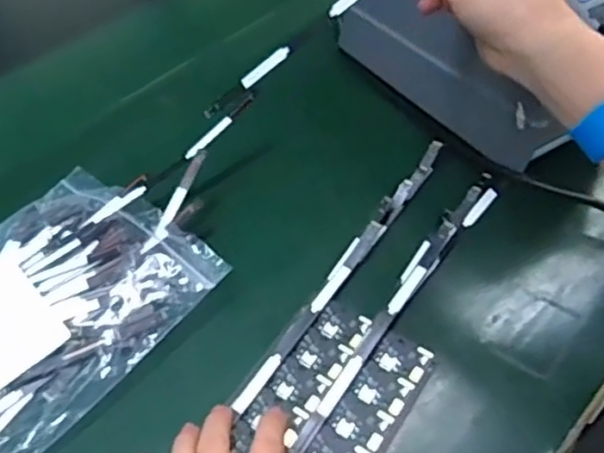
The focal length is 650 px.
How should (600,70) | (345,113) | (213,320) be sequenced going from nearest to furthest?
1. (600,70)
2. (213,320)
3. (345,113)

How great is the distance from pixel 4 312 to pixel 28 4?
1.750 metres

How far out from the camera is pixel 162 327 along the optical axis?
0.343 metres

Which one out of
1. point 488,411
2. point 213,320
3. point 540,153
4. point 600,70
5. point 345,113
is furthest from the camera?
point 345,113

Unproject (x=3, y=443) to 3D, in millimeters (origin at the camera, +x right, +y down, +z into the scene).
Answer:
(-148, 108, 310)

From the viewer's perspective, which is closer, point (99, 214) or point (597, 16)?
point (597, 16)

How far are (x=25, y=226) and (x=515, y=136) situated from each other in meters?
0.323

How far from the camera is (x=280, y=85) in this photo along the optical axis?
22.59 inches

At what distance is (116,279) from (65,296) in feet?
0.101

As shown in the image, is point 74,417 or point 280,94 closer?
point 74,417

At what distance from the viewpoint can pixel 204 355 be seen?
0.358 meters

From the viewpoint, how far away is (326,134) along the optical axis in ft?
1.731

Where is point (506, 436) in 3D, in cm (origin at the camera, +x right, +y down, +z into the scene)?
(9.8, 10.2, 32.4)

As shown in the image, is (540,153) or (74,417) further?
(540,153)

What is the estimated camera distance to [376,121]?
50.5 centimetres

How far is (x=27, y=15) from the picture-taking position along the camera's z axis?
6.144 ft

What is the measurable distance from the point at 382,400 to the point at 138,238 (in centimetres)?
16.3

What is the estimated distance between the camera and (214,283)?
35.6 cm

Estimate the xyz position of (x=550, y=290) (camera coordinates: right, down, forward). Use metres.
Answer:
(0.143, 0.037, 0.391)

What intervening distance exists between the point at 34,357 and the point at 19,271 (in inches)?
2.20

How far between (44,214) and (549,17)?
310mm

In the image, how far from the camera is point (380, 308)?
14.56 inches

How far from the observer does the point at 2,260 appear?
0.371 m
